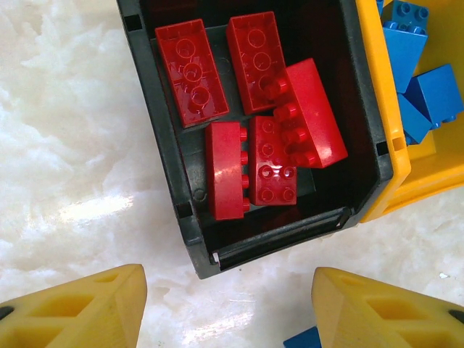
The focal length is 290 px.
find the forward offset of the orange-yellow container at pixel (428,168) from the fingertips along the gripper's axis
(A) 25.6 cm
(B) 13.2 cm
B
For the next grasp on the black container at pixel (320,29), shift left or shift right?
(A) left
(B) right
B
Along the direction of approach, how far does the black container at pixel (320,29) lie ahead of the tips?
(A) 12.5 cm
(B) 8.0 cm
A
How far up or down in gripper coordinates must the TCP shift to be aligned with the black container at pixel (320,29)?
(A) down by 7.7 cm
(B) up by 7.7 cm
B
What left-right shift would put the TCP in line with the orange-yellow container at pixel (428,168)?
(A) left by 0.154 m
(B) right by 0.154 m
B
